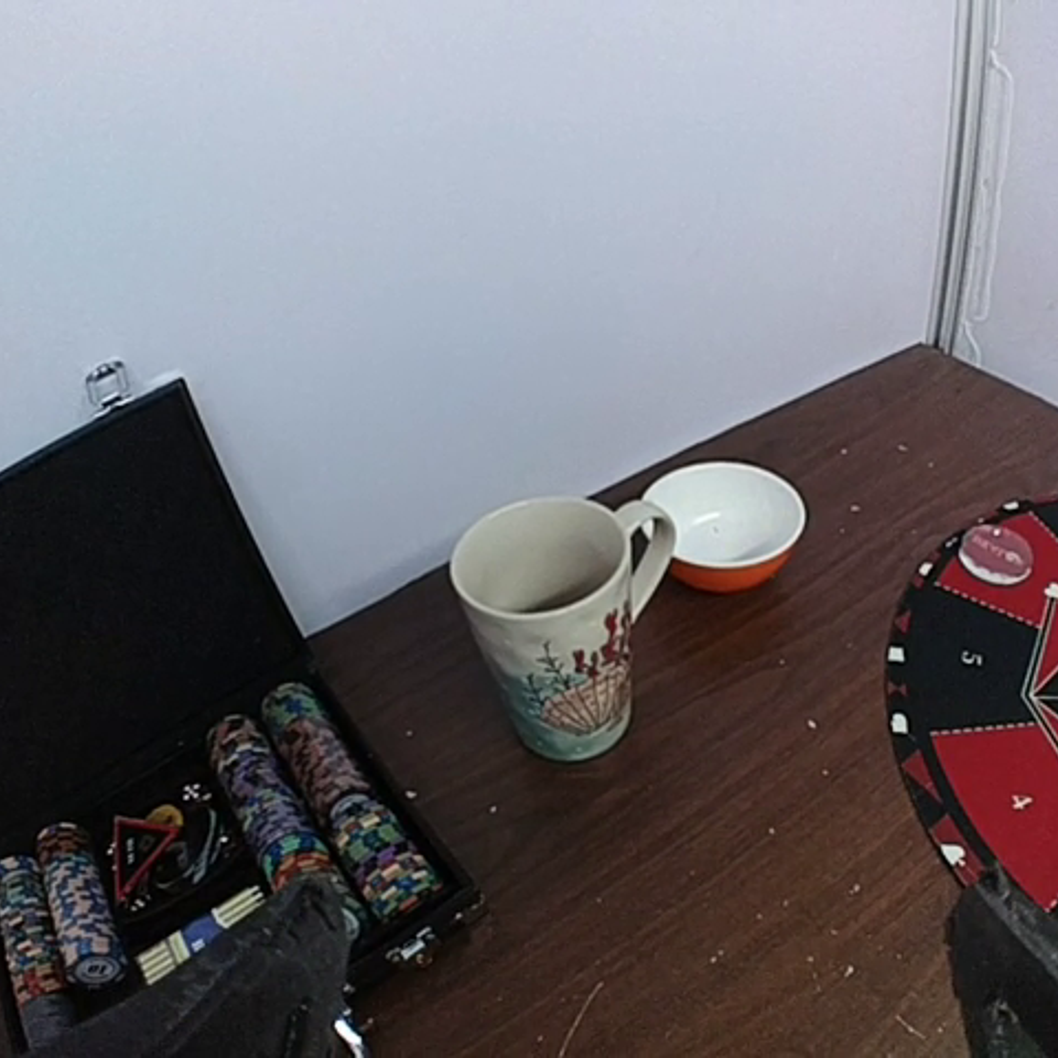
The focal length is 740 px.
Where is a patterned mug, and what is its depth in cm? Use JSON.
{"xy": [563, 666], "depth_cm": 36.5}
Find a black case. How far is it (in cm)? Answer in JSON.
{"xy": [102, 611], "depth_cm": 37.0}
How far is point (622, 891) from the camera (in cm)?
36.9
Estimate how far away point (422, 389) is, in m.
0.505
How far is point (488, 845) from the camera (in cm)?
39.4
